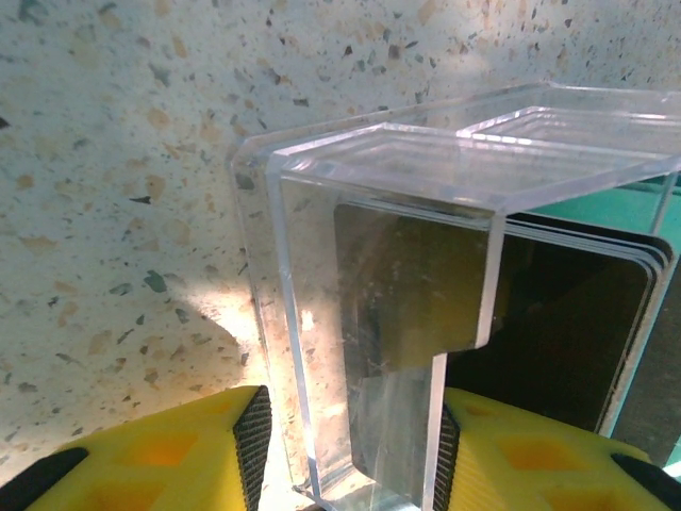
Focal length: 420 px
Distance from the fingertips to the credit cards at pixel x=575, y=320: 5.0 centimeters.
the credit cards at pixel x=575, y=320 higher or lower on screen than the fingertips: Higher.
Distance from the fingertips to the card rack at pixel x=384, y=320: 3.3 centimeters.
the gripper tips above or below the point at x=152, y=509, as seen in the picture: Above.
